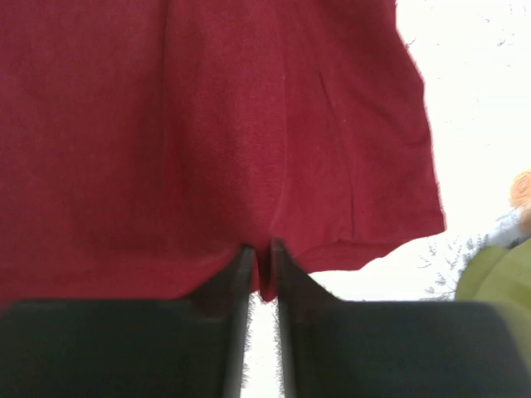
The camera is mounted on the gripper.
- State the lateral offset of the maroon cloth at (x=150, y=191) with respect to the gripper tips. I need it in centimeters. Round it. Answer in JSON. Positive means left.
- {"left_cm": 7}
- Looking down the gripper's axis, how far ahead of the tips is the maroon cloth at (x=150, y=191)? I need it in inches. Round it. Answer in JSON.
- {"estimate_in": 2}
